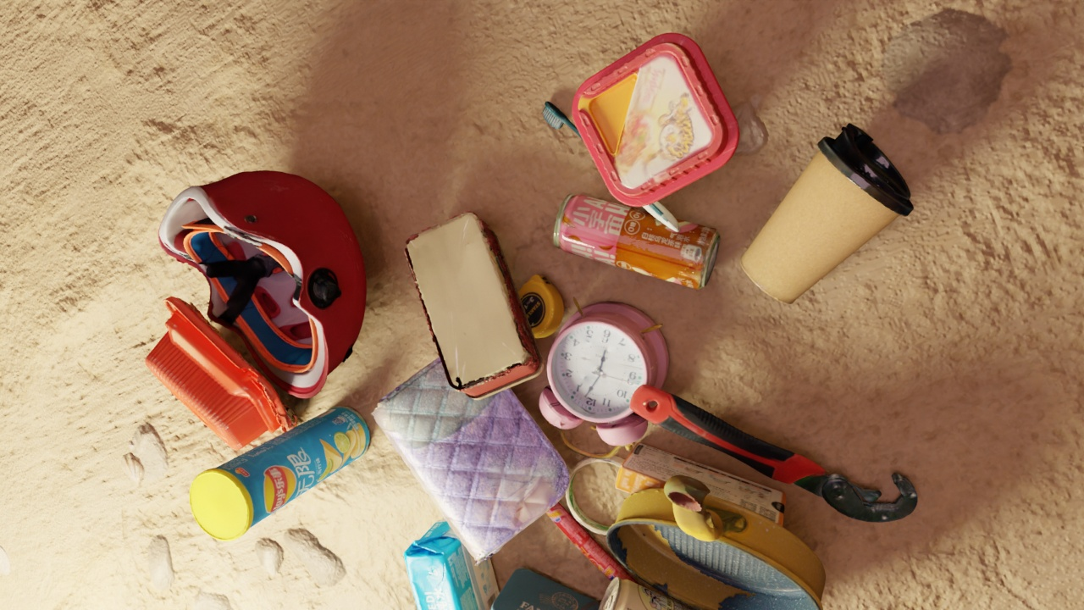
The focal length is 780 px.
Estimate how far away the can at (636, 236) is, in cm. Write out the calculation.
Edge pixels: (555, 218), (715, 262)
True size across the line of sight: about 15.5 cm
Size in the image = sqrt((715 - 555)^2 + (262 - 218)^2) = 166 px
Depth = focal length * true size / size in the image = 780 * 15.5 / 166 = 72.8 cm
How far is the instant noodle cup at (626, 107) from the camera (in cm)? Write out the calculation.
Edge pixels: (591, 155), (720, 85)
True size across the line of sight: about 12.6 cm
Size in the image = sqrt((720 - 591)^2 + (155 - 85)^2) = 147 px
Depth = focal length * true size / size in the image = 780 * 12.6 / 147 = 66.9 cm
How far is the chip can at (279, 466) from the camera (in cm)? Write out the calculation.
Edge pixels: (196, 520), (358, 414)
True size across the line of sight: about 20.6 cm
Size in the image = sqrt((358 - 196)^2 + (520 - 414)^2) = 194 px
Depth = focal length * true size / size in the image = 780 * 20.6 / 194 = 82.8 cm
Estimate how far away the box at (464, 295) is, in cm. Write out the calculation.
Edge pixels: (440, 224), (501, 391)
True size across the line of sight: about 17.2 cm
Size in the image = sqrt((501 - 440)^2 + (391 - 224)^2) = 178 px
Depth = focal length * true size / size in the image = 780 * 17.2 / 178 = 75.4 cm
